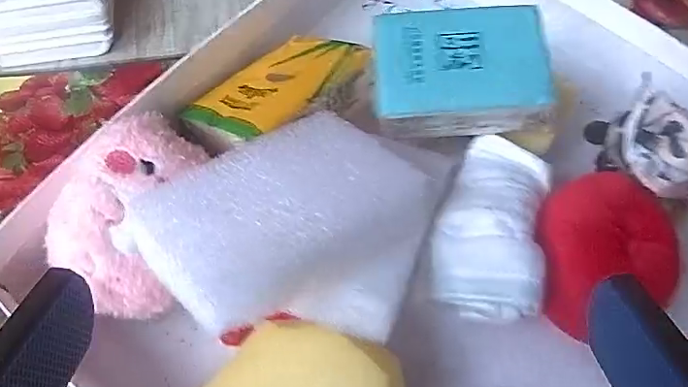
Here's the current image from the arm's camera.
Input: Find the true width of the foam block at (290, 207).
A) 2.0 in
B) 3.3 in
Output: A
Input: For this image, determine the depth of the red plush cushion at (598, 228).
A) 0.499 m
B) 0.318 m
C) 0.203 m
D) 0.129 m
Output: C
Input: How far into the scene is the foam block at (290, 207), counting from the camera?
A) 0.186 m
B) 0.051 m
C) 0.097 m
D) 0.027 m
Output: A
